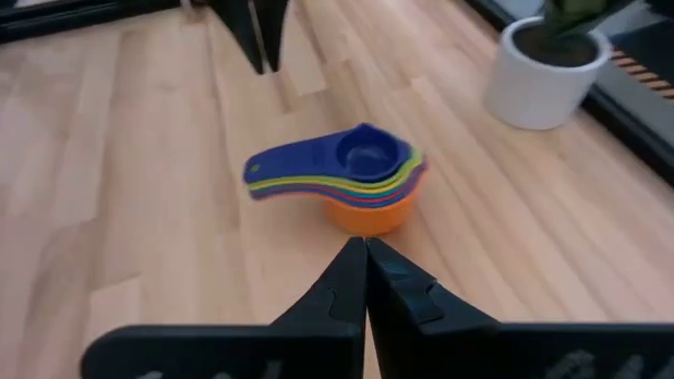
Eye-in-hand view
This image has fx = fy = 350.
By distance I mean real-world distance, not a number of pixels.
Pixel (531, 27) and pixel (267, 212) sit about 13.0 in from each other.
Pixel (206, 153) sits 15.1 in from the camera.
The depth at pixel (129, 301) is 11.3 in.
Along the camera's viewing axis, pixel (293, 231) is 12.6 in out.
The depth at pixel (542, 123) is 14.5 in.
Checking pixel (616, 289) against pixel (531, 27), the one with less depth is pixel (616, 289).
Between pixel (206, 153) and pixel (129, 301), the distance is 6.5 in.
